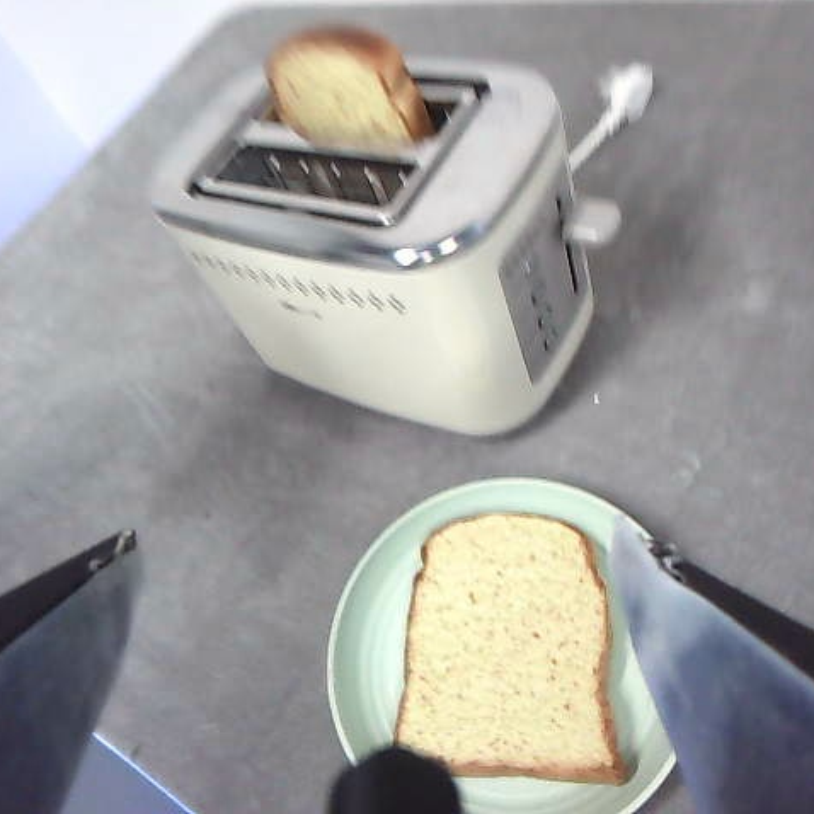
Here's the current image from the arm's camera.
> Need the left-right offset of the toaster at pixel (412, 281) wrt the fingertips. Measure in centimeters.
Right: 1.6 cm
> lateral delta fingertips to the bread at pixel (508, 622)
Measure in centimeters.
Right: 7.0 cm
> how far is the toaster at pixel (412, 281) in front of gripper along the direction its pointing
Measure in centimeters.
27.7 cm
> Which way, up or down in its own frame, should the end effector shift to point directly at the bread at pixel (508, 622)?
Down
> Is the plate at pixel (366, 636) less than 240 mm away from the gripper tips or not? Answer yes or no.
No
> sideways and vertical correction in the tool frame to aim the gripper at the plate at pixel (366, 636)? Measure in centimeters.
Left: 0.9 cm, then down: 22.1 cm
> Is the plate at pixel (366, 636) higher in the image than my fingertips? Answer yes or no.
No
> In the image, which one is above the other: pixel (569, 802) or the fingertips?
The fingertips
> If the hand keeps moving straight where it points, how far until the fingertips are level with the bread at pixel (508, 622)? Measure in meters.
0.235 m
